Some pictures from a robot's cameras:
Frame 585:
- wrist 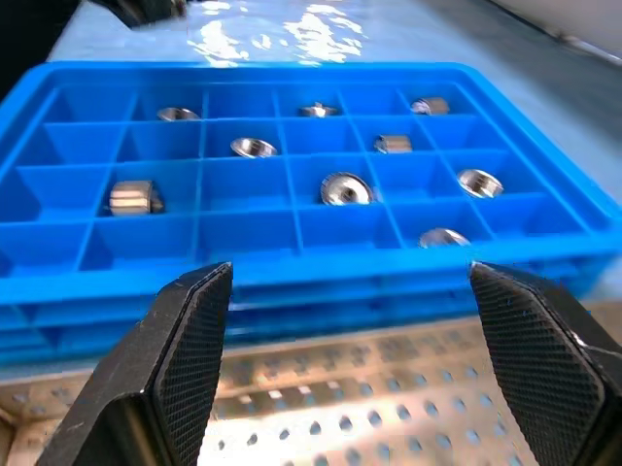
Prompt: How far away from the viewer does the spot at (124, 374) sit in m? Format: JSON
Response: {"result_m": 0.060}

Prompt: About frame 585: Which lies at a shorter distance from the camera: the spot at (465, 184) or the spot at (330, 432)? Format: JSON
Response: {"result": "spot at (330, 432)"}

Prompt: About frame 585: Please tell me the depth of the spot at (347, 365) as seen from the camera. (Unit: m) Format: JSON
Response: {"result_m": 0.188}

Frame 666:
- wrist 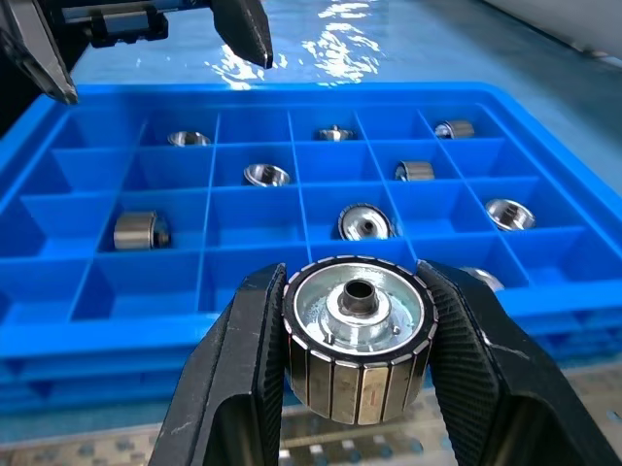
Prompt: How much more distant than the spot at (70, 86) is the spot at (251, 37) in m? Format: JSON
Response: {"result_m": 0.022}

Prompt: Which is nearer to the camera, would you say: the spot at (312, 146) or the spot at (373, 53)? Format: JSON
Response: {"result": "spot at (312, 146)"}

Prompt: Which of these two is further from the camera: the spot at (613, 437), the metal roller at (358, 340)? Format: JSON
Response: {"result": "spot at (613, 437)"}

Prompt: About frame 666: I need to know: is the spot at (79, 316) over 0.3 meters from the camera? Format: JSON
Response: {"result": false}

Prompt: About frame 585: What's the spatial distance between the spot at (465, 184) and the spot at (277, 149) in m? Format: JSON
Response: {"result_m": 0.138}

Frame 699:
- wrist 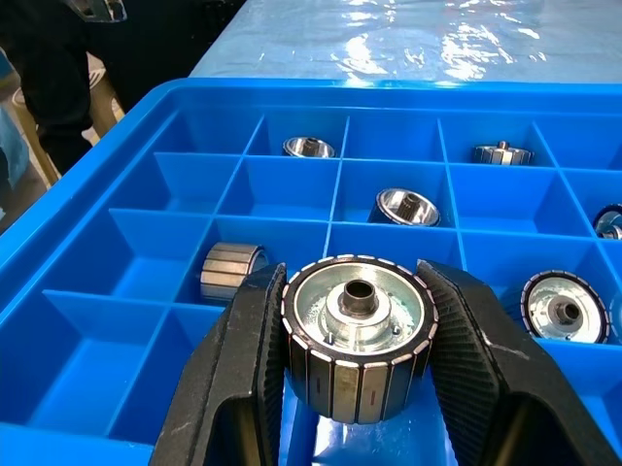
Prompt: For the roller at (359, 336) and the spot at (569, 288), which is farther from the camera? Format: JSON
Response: {"result": "spot at (569, 288)"}

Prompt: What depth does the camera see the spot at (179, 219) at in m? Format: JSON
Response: {"result_m": 0.182}

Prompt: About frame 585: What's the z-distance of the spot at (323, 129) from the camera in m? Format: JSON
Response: {"result_m": 0.296}

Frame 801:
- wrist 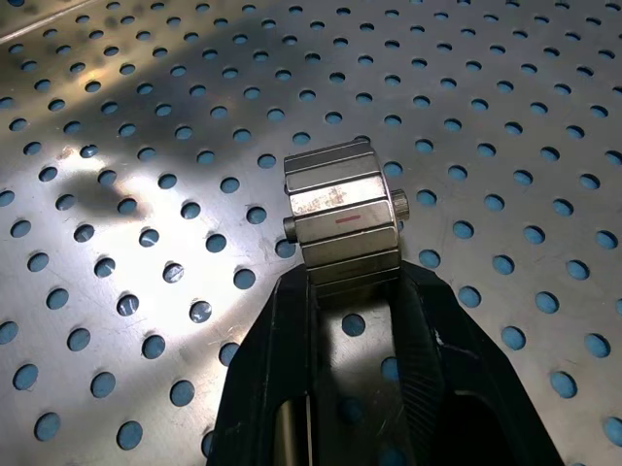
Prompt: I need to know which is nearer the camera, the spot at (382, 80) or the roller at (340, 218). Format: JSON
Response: {"result": "roller at (340, 218)"}

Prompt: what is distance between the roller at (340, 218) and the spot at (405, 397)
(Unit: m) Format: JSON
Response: {"result_m": 0.041}

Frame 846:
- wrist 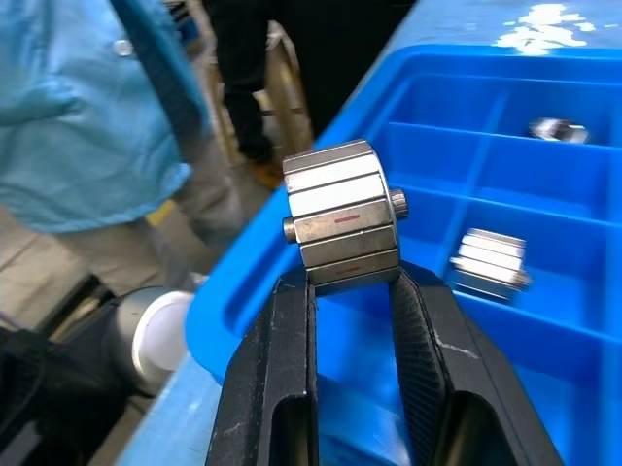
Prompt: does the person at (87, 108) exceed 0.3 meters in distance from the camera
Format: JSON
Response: {"result": true}

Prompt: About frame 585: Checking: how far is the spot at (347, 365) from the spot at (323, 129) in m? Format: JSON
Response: {"result_m": 0.182}

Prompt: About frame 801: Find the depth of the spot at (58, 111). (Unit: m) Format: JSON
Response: {"result_m": 0.143}

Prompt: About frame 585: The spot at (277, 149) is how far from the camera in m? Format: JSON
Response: {"result_m": 0.292}

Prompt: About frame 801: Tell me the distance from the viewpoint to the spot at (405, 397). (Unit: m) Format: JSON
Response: {"result_m": 0.081}

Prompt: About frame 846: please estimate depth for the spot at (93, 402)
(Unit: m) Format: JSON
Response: {"result_m": 0.279}

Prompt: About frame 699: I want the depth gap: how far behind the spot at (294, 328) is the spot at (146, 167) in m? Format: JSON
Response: {"result_m": 0.138}

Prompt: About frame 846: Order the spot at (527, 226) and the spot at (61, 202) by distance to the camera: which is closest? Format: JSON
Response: {"result": "spot at (527, 226)"}

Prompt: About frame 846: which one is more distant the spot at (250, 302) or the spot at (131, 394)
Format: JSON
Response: {"result": "spot at (131, 394)"}

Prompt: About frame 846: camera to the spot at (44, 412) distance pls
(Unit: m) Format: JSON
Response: {"result_m": 0.238}

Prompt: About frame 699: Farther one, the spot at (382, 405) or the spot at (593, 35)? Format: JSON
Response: {"result": "spot at (593, 35)"}

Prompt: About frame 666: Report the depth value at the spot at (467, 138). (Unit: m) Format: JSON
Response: {"result_m": 0.287}

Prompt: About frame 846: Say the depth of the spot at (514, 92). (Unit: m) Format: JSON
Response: {"result_m": 0.208}

